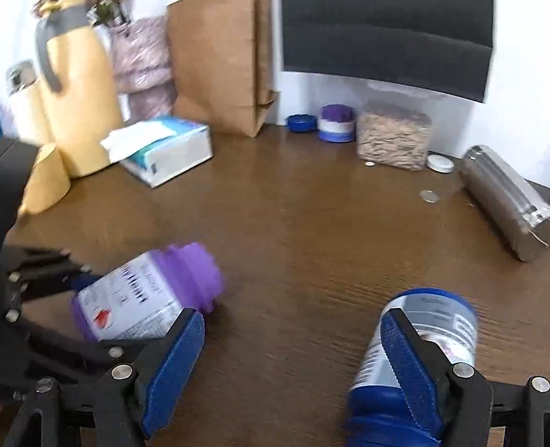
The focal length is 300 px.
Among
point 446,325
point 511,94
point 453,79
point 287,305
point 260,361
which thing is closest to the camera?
point 446,325

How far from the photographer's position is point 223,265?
0.836ft

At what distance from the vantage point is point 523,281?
0.205 metres

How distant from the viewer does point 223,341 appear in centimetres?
19.6

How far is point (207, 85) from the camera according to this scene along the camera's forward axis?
18.46 inches

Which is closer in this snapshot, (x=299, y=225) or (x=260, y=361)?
(x=260, y=361)

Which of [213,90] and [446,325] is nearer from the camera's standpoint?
[446,325]

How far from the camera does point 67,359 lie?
10.1cm

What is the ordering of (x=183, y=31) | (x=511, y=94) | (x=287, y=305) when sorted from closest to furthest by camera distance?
(x=287, y=305)
(x=511, y=94)
(x=183, y=31)

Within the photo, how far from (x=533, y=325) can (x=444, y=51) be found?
0.275m

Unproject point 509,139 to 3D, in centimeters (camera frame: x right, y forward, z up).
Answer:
(36.5, 34.4, 13.7)

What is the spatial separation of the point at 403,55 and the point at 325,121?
7.52 inches

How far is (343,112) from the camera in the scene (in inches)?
17.03

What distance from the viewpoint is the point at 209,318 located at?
0.695ft

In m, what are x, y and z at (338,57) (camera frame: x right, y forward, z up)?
(0.071, 0.298, 0.192)

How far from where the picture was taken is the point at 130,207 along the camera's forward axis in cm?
33.9

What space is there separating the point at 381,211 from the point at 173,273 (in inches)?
8.77

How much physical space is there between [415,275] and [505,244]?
12.8 cm

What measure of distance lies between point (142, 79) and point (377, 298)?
539 millimetres

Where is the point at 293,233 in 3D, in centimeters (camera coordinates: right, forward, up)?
(1.7, 28.3, -0.9)

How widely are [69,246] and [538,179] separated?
69.3 centimetres

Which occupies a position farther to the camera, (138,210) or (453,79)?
(138,210)

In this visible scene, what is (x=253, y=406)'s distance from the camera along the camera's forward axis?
0.157m
